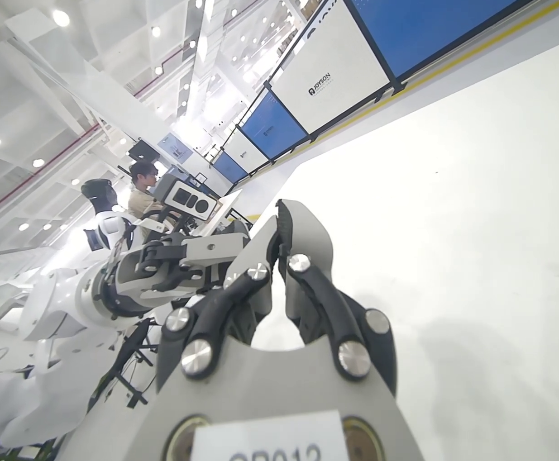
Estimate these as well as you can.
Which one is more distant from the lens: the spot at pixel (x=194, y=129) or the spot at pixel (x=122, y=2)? The spot at pixel (x=194, y=129).
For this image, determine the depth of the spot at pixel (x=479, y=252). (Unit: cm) About 20 cm.
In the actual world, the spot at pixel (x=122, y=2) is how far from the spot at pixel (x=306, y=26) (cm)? About 525 cm.
